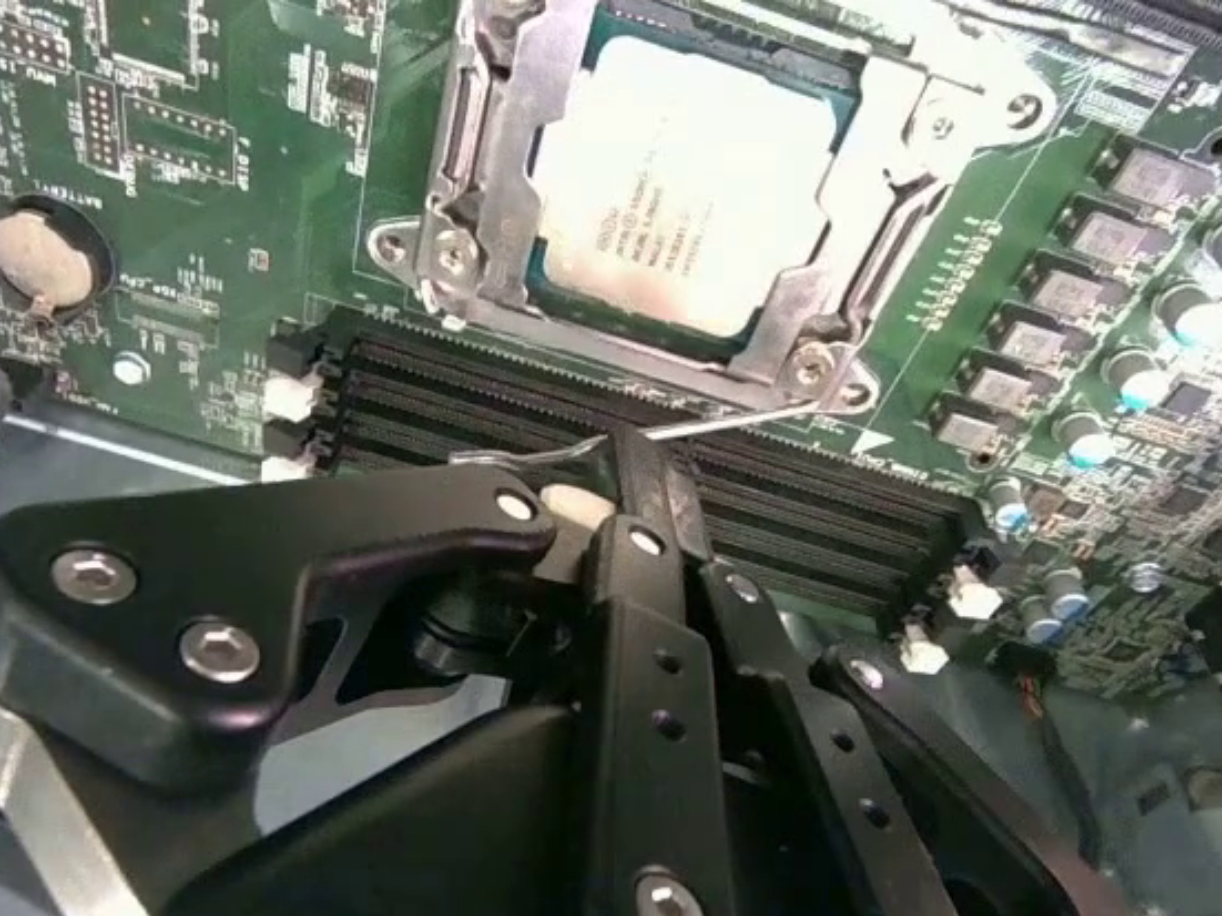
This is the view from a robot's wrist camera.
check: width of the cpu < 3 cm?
No

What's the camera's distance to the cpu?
Approx. 14.6 cm

